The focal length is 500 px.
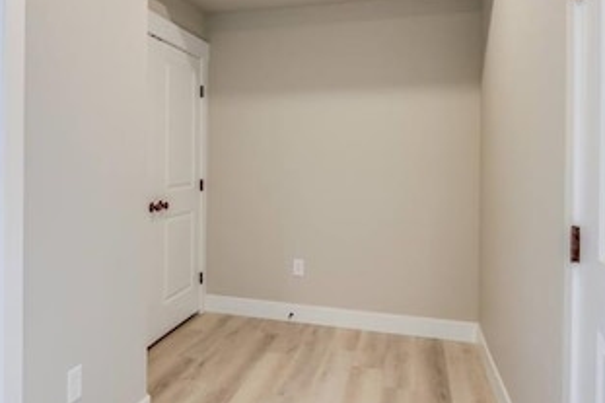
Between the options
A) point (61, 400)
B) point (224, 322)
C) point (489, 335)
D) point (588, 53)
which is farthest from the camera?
point (224, 322)

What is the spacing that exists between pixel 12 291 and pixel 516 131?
2.01m

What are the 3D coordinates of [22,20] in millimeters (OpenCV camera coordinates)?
(-856, -551, 1381)

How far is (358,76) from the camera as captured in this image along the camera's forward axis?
3562 millimetres

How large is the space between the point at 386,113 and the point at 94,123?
7.36ft

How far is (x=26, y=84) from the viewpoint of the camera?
143 centimetres

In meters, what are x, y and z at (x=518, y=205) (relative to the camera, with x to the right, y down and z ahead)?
(0.86, 0.00, 2.21)

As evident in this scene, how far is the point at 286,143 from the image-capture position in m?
3.71

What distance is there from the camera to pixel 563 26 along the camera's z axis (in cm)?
153

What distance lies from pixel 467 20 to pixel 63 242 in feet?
9.45

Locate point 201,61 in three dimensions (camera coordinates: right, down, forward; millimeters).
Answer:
(-780, -1064, 3629)

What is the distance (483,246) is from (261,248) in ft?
4.94

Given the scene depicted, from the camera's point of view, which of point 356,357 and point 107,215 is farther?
point 356,357

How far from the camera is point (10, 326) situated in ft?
4.70

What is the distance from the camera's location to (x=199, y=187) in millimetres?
3751

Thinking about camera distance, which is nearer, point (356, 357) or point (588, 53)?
point (588, 53)

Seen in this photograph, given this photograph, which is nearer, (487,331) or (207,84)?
(487,331)

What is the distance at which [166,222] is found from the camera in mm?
3296

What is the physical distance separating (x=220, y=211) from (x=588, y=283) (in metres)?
2.79

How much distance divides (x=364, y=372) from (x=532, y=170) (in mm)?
1542

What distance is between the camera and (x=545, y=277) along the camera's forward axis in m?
1.80

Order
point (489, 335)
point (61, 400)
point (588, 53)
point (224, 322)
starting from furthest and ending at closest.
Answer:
point (224, 322) → point (489, 335) → point (61, 400) → point (588, 53)

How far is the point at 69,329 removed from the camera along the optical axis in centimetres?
172
